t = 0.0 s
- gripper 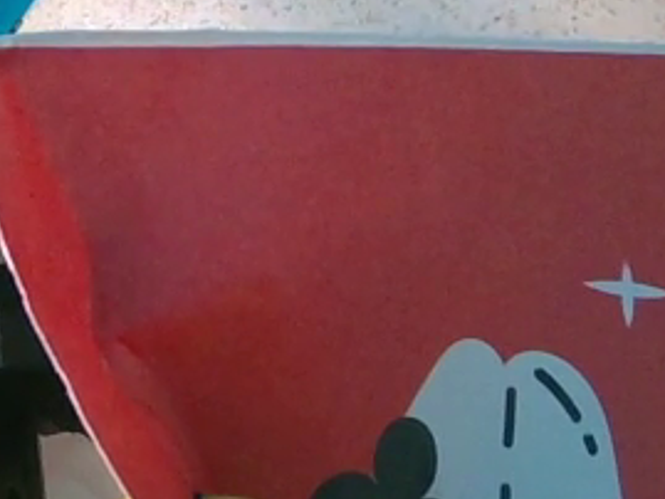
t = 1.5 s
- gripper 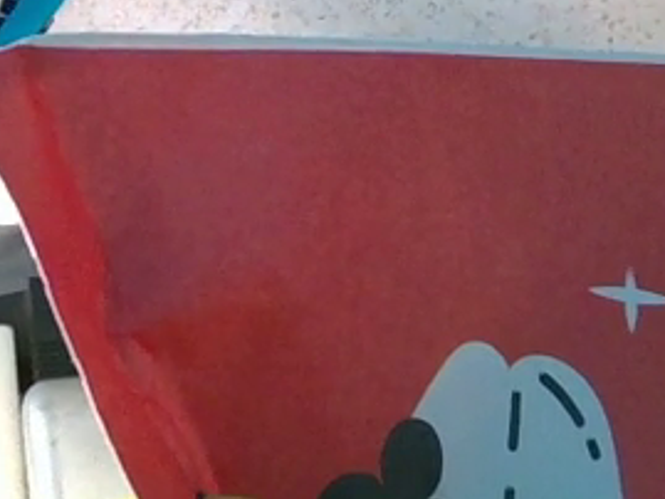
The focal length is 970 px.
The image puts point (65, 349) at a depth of 12 centimeters.
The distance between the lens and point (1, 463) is 11 centimeters.
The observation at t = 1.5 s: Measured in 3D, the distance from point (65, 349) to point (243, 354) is 2 centimeters.
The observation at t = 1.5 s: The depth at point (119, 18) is 65 centimeters.
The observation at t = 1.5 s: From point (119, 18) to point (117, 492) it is 59 centimeters.
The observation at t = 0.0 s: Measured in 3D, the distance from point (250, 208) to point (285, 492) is 3 centimeters.
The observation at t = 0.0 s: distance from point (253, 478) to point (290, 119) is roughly 4 centimeters
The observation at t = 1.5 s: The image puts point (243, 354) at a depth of 11 centimeters.
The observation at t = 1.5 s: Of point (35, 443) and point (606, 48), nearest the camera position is point (35, 443).
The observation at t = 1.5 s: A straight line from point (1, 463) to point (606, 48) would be 37 centimeters long.
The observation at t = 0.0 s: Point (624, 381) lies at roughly 13 centimeters from the camera.
